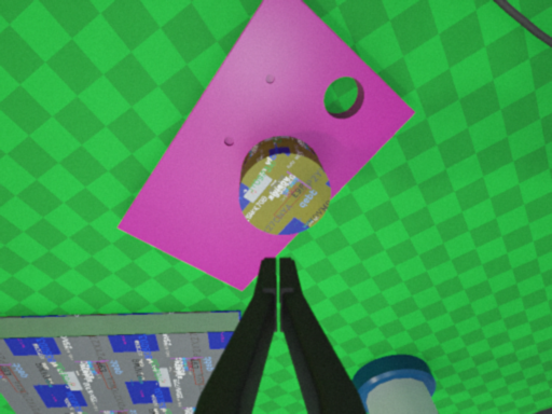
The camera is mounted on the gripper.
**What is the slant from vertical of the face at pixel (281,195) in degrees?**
90°

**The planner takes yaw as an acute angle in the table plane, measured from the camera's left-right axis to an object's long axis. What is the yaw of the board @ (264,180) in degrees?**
52°

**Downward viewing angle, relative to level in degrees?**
59°

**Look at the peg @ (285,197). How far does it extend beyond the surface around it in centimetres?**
3.1 centimetres

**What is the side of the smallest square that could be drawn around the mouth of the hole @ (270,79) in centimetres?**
0.5 centimetres

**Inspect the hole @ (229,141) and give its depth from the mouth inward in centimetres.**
0.3 centimetres

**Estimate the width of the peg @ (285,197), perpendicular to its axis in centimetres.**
5.4 centimetres

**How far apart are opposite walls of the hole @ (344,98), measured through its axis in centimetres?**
2.4 centimetres

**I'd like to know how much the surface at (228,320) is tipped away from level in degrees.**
90°

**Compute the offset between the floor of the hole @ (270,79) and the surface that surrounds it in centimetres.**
0.3 centimetres

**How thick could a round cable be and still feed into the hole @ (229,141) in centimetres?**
0.6 centimetres

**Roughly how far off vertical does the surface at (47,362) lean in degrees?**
90°

